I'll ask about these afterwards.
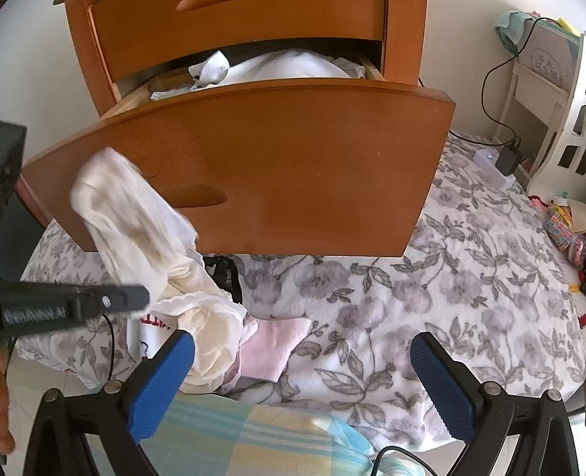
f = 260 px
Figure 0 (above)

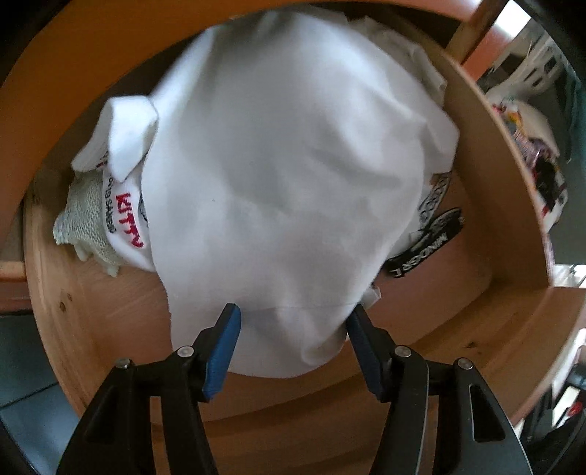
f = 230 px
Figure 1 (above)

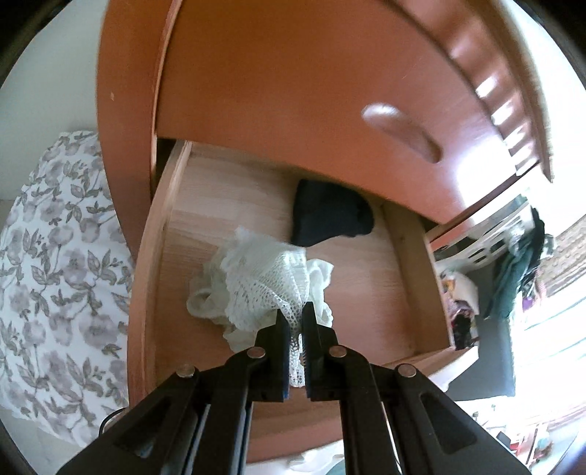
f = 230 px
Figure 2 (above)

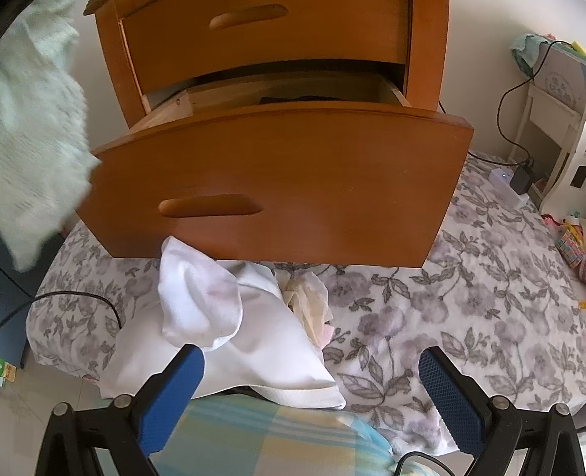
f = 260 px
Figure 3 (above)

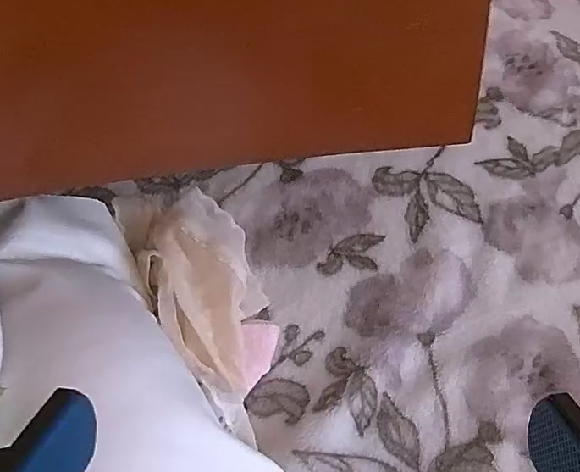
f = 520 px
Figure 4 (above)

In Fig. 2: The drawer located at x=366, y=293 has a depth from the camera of 29.0 centimetres.
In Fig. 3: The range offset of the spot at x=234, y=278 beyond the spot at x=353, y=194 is 7.3 centimetres.
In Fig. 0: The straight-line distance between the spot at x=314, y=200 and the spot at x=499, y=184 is 53.9 centimetres.
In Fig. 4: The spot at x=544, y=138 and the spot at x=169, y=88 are 23.3 centimetres apart.
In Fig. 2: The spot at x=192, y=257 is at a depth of 20.4 centimetres.
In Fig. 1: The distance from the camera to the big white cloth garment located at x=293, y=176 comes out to 10.3 centimetres.
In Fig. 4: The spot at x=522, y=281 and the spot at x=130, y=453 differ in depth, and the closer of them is the spot at x=130, y=453.
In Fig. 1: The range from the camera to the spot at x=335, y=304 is 10.8 centimetres.
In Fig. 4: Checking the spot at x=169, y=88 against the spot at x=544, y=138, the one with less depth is the spot at x=169, y=88.
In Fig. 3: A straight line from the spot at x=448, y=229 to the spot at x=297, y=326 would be 33.6 centimetres long.
